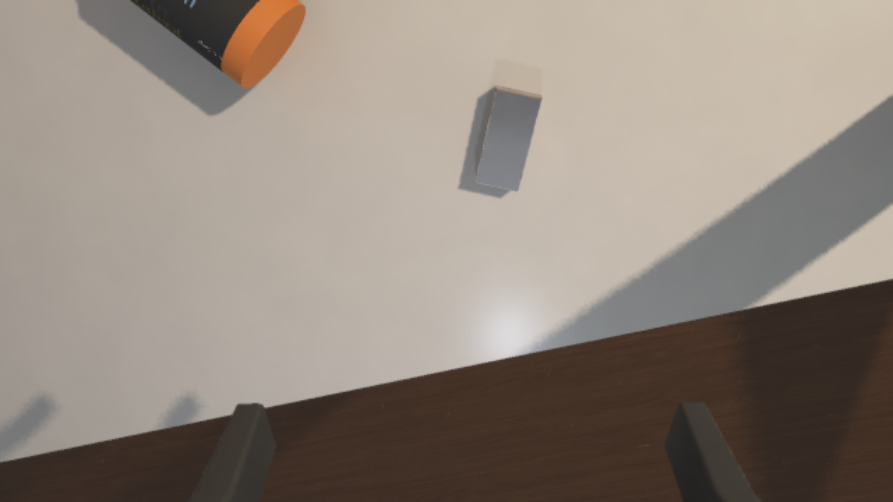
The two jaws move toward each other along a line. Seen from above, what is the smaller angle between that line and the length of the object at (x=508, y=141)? 78°.
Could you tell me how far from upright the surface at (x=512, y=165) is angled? 90°.
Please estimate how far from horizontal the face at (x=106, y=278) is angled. 0°.
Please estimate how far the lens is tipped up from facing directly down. 24°.
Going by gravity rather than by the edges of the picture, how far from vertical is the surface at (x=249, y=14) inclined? 63°.
